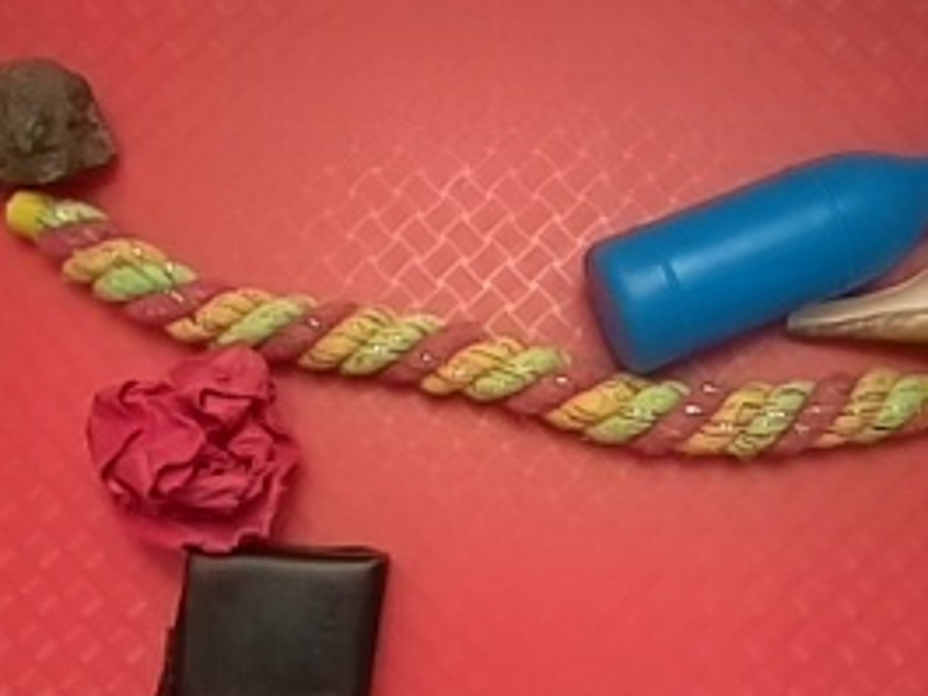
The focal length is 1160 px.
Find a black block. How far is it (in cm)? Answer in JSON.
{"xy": [278, 638], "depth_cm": 26.7}
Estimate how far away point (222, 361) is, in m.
0.29
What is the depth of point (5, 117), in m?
0.29
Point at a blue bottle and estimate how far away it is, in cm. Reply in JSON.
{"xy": [803, 243], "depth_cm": 27.5}
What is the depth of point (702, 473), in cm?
29.4
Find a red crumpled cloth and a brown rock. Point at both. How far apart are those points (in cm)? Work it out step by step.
Red crumpled cloth: at (190, 452), depth ≈ 27.8 cm
Brown rock: at (33, 120), depth ≈ 29.4 cm
Offset in the image plane ≈ 9.6 cm
Depth offset = 29.4 - 27.8 = 1.6 cm
Distance = √(offset in the image plane² + depth offset²) = √(9.6² + 1.6²) = 9.7 cm
